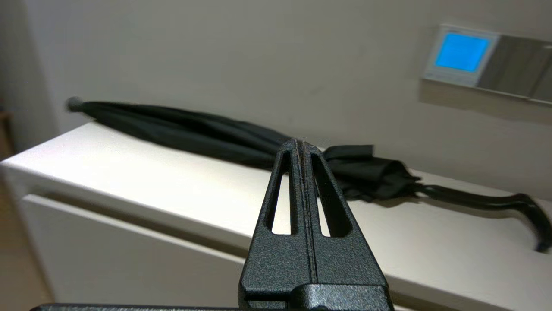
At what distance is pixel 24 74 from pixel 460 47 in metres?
0.996

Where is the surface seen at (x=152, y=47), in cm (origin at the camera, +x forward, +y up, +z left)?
(59.7, 23.9, 26.8)

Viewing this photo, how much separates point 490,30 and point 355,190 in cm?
33.4

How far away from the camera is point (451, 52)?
17.86 inches

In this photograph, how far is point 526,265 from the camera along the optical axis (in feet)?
1.189

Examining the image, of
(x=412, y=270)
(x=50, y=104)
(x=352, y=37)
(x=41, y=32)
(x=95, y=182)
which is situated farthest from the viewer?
(x=50, y=104)

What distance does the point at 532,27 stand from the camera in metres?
0.425

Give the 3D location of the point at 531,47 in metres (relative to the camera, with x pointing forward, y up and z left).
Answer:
(0.426, 0.172, -0.391)

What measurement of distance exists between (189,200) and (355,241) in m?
0.352

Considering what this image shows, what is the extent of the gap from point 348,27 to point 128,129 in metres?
0.440

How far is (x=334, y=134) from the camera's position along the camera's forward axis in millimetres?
584

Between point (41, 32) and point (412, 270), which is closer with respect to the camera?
point (412, 270)

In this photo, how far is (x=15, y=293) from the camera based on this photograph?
82.6 centimetres

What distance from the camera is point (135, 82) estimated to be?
2.124 feet

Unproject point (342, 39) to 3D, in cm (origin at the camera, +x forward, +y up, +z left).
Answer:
(49.8, 21.3, -11.8)

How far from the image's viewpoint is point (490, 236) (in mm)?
403

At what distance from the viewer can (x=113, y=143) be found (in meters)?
0.503

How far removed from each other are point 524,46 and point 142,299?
76.1 centimetres

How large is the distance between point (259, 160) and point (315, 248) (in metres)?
0.387

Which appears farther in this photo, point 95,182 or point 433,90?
point 433,90

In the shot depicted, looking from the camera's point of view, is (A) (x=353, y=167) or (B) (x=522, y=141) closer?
(A) (x=353, y=167)

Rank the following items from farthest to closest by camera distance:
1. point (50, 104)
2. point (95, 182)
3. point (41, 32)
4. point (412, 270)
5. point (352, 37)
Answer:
1. point (50, 104)
2. point (41, 32)
3. point (352, 37)
4. point (95, 182)
5. point (412, 270)

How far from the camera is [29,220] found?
47.0 centimetres
